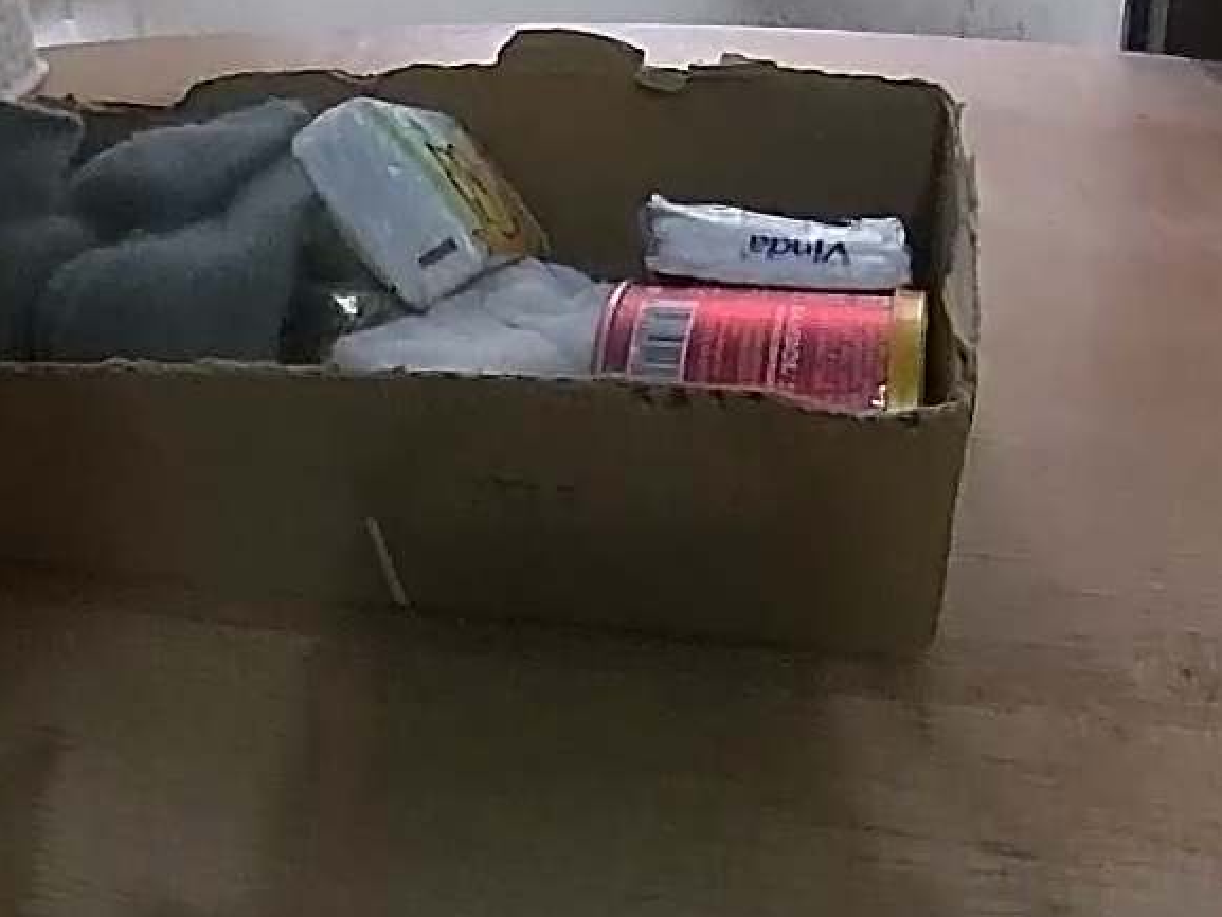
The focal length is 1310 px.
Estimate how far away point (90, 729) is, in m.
0.254
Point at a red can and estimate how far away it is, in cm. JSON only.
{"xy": [854, 354], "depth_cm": 22.8}
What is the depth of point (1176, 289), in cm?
33.7
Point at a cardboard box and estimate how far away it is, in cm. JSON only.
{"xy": [206, 479], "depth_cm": 24.7}
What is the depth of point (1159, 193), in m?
0.374
